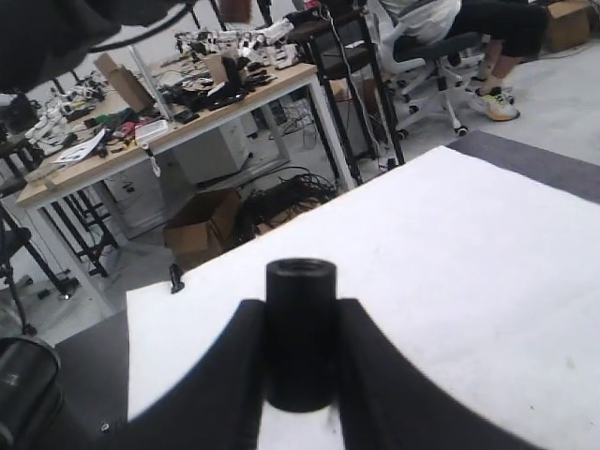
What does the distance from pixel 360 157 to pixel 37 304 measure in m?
1.892

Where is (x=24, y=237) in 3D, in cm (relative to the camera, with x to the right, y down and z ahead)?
(-131.1, 16.4, 220.5)

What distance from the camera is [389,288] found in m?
0.551

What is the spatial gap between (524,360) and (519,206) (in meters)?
0.247

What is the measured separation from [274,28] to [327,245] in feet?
4.771

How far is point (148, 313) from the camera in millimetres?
696

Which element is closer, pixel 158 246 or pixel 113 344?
pixel 113 344

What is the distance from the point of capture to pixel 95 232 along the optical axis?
2851 mm

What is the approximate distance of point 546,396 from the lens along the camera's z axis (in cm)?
37.2

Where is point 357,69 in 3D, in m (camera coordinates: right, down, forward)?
(0.262, -0.617, 2.136)

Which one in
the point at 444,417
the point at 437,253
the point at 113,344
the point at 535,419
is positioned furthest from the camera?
the point at 113,344

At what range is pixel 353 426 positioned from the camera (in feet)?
0.300

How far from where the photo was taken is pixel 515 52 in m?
2.281

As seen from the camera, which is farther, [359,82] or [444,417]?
[359,82]

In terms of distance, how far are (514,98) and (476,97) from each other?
0.703 feet

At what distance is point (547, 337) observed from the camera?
1.371 feet

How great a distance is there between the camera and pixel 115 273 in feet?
7.906

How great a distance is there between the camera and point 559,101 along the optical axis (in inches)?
91.70

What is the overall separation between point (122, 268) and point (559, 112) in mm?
2334

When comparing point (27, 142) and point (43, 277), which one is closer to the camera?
point (27, 142)

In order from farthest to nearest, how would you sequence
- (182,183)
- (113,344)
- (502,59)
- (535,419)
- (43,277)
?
(182,183) → (43,277) → (502,59) → (113,344) → (535,419)

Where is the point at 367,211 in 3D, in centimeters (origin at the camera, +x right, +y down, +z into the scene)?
(10.4, 1.3, 72.6)

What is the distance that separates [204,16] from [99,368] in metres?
3.364
